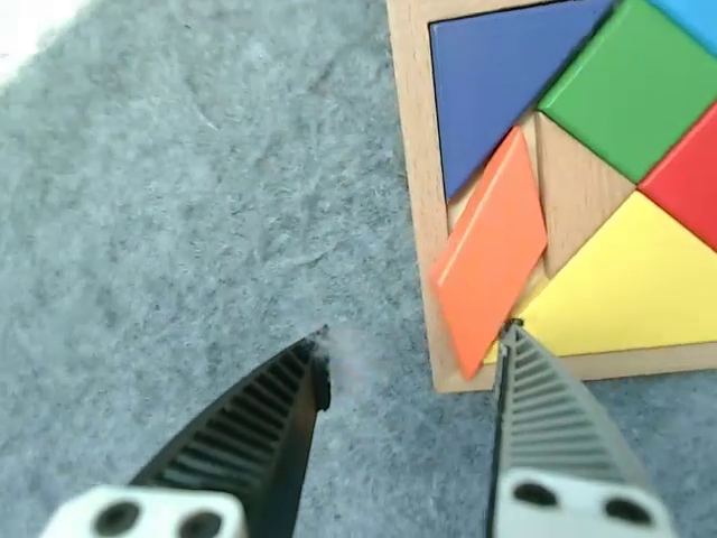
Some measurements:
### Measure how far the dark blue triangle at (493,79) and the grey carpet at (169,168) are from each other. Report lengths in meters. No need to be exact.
Looks like 0.10 m.

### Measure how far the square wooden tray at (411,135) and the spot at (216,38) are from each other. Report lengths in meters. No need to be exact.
Looks like 0.06 m.

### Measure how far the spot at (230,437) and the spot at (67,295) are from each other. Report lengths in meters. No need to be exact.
Looks like 0.11 m.

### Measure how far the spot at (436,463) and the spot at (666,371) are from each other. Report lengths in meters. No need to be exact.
Looks like 0.08 m.

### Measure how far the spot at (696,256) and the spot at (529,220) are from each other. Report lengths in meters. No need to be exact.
Looks like 0.05 m.

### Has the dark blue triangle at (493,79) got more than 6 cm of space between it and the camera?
yes

